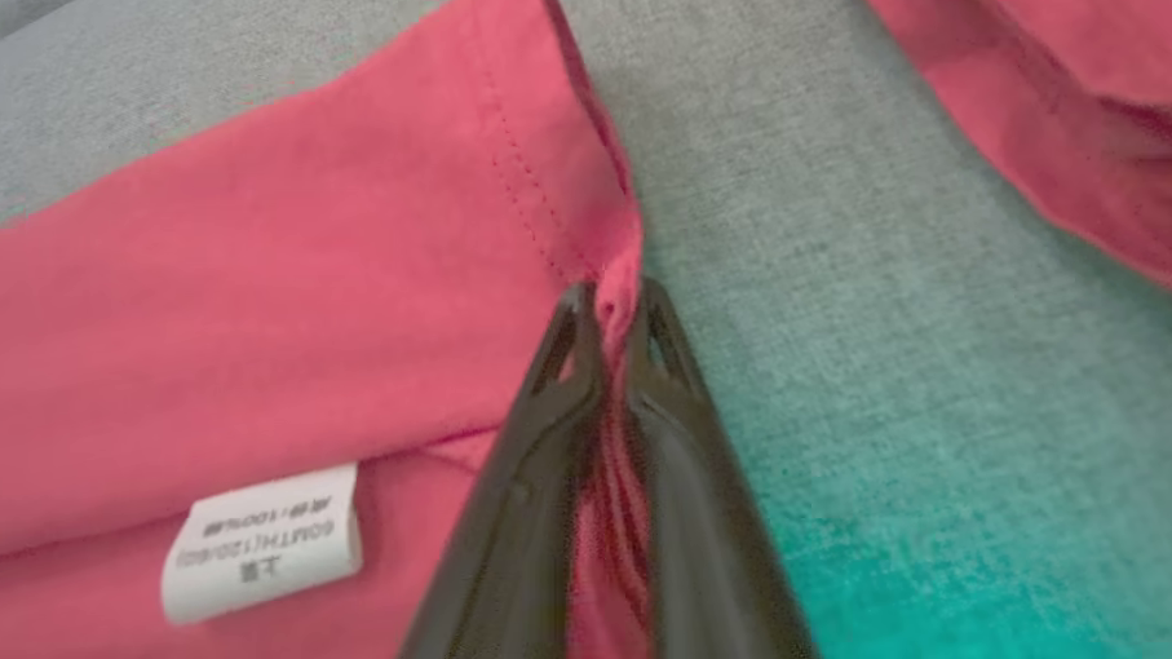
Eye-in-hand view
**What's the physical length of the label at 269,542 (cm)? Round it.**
3 cm

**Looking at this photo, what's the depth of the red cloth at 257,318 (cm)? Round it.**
11 cm

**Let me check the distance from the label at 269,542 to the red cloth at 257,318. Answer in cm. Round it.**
4 cm

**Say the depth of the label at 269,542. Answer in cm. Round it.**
9 cm

